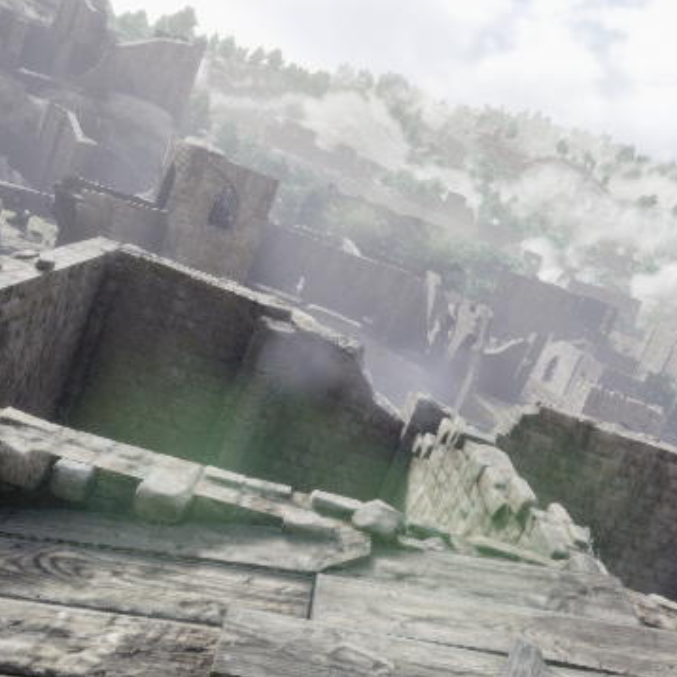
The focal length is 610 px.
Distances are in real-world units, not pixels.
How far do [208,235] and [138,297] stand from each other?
80.0 ft

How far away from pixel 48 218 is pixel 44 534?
152 ft

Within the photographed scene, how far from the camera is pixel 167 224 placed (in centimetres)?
3803

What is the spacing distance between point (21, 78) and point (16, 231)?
31.1m

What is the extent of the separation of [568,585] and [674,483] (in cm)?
1312

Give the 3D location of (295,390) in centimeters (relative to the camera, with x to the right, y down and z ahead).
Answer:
(-106, 134, 1668)

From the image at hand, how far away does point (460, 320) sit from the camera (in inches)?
2075

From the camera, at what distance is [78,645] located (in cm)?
543

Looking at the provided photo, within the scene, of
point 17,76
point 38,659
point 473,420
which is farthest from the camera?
point 17,76

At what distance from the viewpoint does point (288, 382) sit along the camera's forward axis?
16.2 meters

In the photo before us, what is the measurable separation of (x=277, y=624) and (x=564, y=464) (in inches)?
541

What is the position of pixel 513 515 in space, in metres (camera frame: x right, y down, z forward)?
(2.86, 2.81, 9.84)

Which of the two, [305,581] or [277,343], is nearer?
[305,581]

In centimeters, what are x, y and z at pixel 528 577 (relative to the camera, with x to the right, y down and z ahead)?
(215, 264, 685)

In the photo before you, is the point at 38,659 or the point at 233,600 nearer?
the point at 38,659

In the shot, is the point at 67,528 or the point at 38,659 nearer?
the point at 38,659

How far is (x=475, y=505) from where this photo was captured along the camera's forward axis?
11441mm

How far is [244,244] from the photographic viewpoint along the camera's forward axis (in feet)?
134

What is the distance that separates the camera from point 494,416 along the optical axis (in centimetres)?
5131

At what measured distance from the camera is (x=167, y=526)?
6732mm

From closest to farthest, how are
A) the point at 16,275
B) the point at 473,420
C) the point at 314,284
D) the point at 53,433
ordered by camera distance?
the point at 53,433
the point at 16,275
the point at 473,420
the point at 314,284

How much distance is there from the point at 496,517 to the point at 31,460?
712 cm

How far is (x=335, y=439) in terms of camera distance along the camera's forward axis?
17049mm
